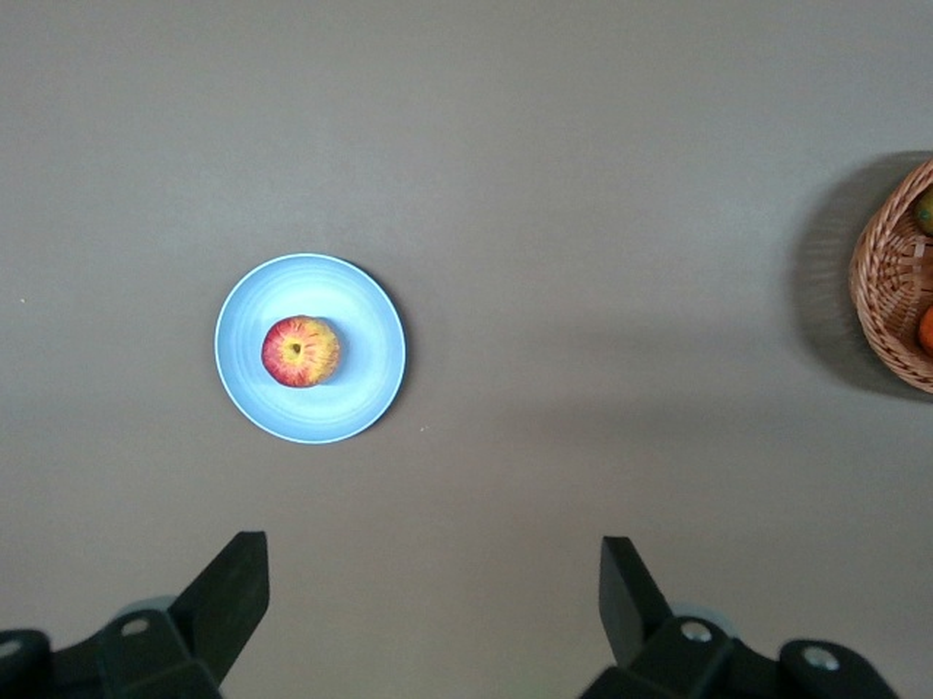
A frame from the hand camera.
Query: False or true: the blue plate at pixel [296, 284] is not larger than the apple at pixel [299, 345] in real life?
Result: false
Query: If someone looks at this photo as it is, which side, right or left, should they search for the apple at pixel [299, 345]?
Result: left
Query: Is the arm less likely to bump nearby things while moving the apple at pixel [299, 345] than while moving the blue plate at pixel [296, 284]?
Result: yes
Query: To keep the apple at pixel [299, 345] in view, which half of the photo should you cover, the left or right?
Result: right
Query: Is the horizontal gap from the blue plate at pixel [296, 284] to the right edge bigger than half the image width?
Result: yes
